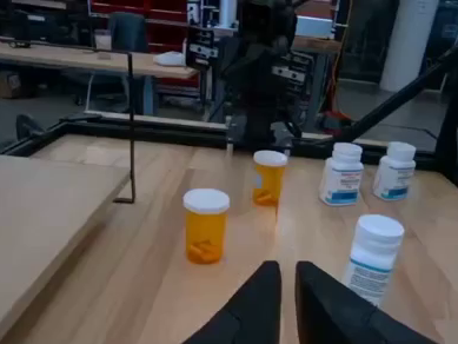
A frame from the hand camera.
Would a block dropped immediately to the image-left of the white medicine bottle at [393, 176] crowd the space between the white medicine bottle at [393, 176] and the small orange bottle at [205, 200]?

yes

Assuming identical actual sizes, which would cover more pixels: the white medicine bottle at [393, 176] or the small orange bottle at [205, 200]?

the small orange bottle

From the camera's view, which of the two is not the rightmost: the small orange bottle at [205, 200] or the white medicine bottle at [393, 176]?

the small orange bottle

